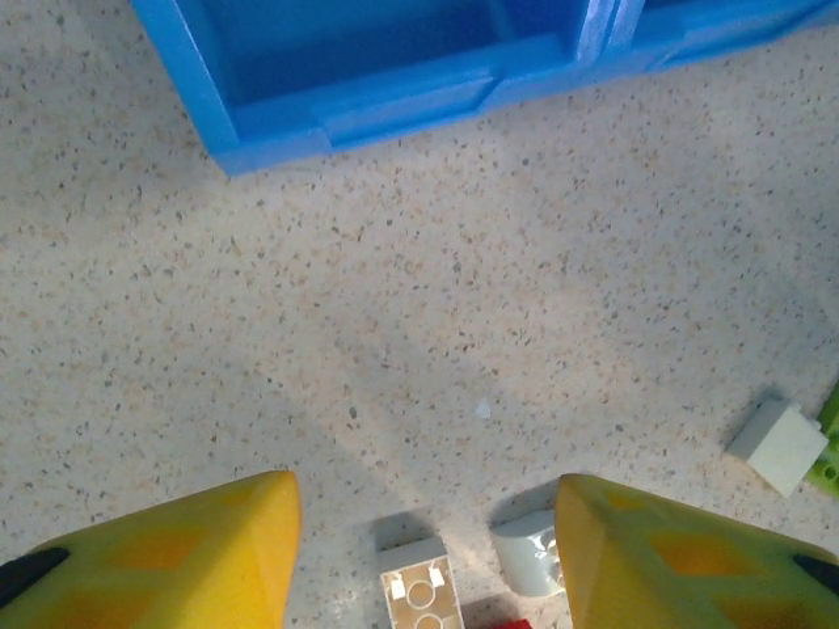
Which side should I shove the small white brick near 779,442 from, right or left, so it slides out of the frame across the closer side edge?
left
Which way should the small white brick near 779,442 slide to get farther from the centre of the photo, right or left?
right
